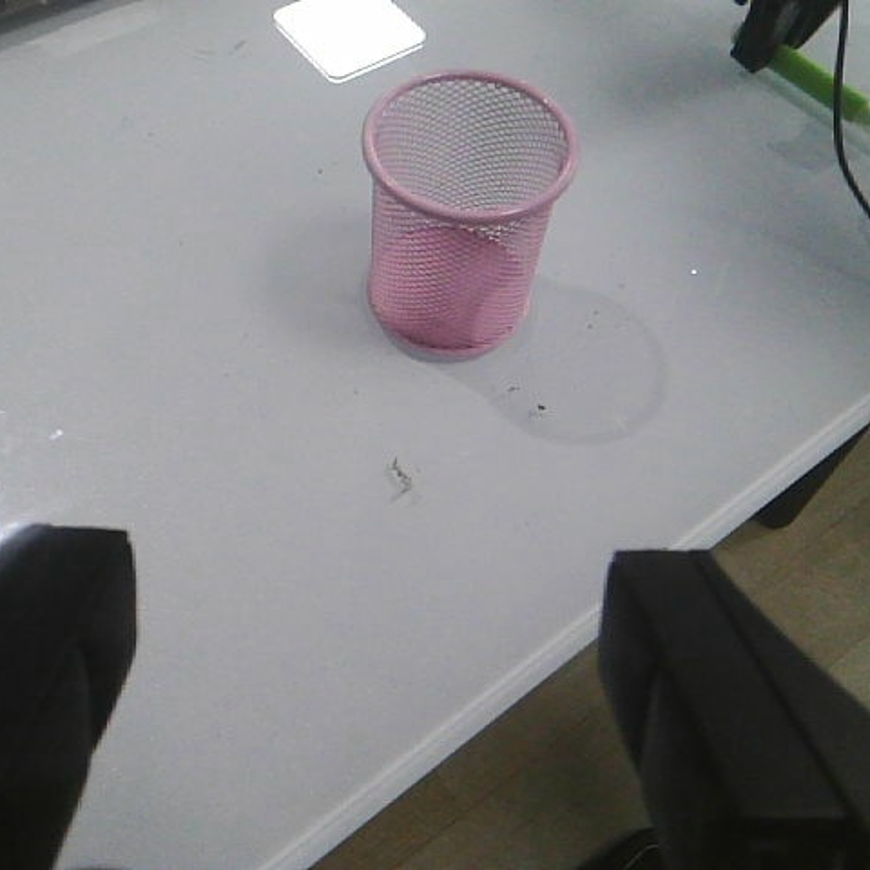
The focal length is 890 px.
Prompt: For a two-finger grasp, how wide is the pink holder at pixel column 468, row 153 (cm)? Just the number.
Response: 7.4

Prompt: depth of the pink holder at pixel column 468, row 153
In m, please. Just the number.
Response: 0.408

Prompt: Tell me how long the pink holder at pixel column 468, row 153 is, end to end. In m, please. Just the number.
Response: 0.127

